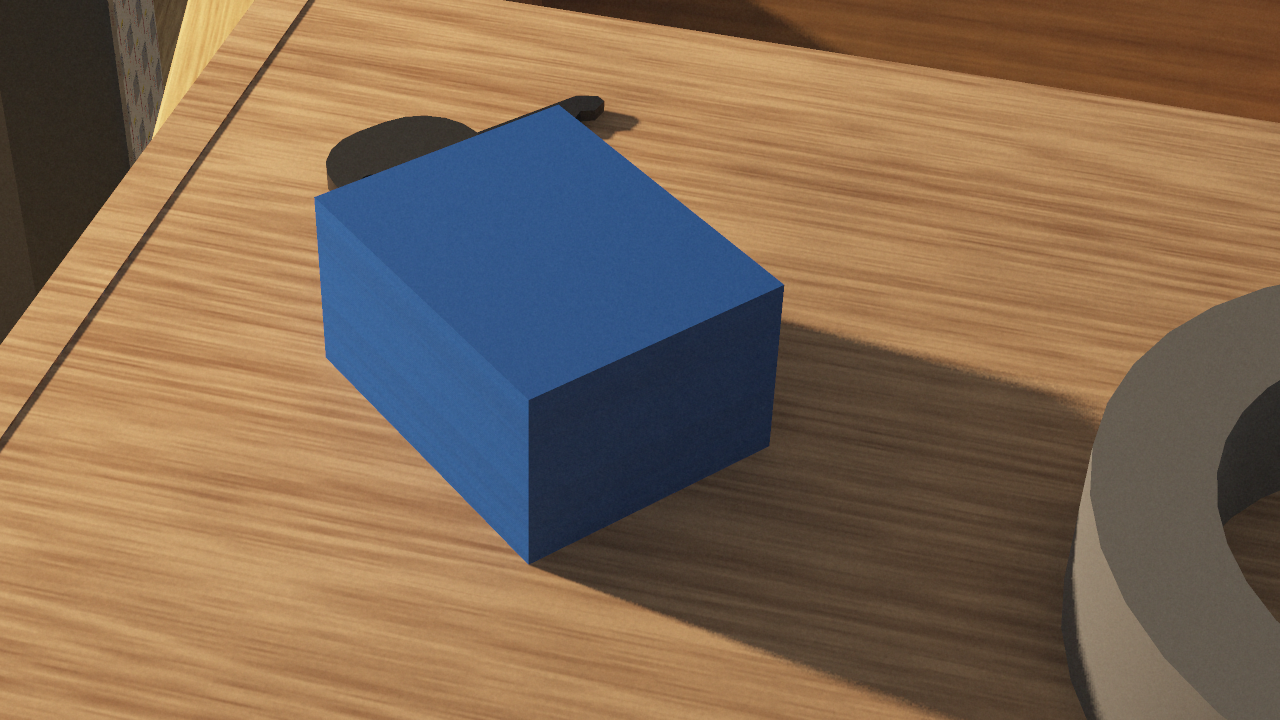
Which one is more in the foreground, the surface at column 1036, row 303 or the block @ column 548, row 327?
Answer: block @ column 548, row 327
How far apart are the surface at column 1118, row 580 and the block @ column 548, row 327 in real space, point to point (millimetres)? Number only.
Answer: 80
Could you estimate how far the surface at column 230, row 83 is from the camera (millimetres)? Number only.
Answer: 395
